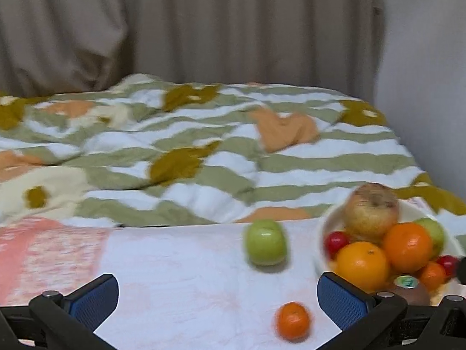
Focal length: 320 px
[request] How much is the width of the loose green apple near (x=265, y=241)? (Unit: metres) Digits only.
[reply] 0.049
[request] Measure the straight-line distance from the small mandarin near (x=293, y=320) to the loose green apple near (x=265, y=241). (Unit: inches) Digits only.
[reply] 3.6
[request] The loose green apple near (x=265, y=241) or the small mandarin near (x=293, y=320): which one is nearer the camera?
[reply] small mandarin
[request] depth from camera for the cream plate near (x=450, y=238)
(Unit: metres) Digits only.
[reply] 0.329
